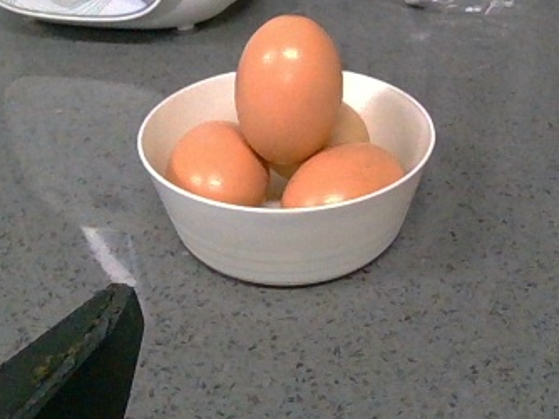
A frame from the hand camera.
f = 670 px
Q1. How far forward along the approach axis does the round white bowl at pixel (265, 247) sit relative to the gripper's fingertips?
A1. 11.3 cm or so.

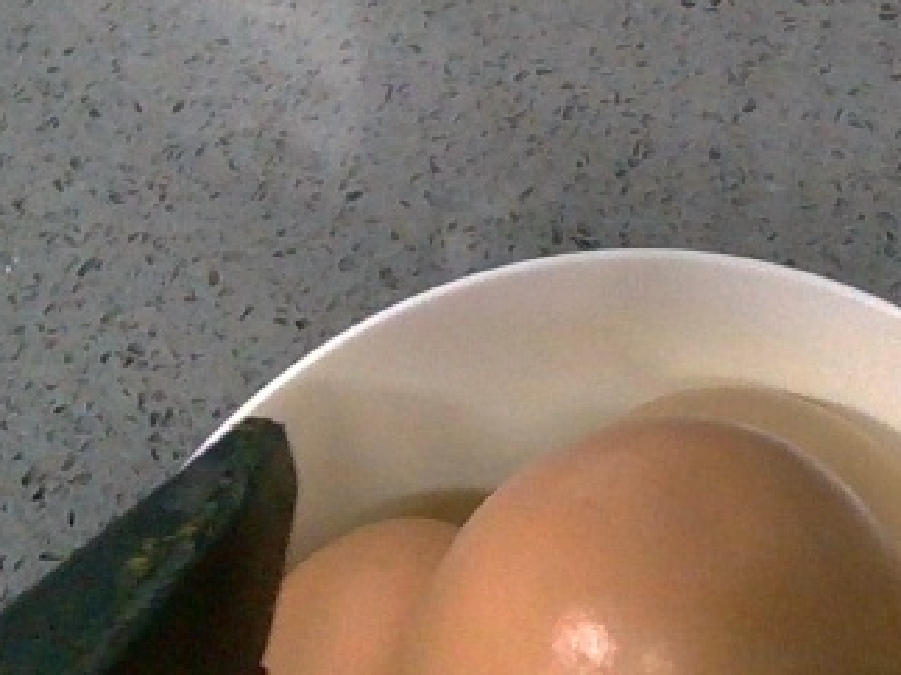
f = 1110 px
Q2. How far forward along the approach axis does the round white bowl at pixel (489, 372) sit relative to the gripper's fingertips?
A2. 3.2 cm or so.

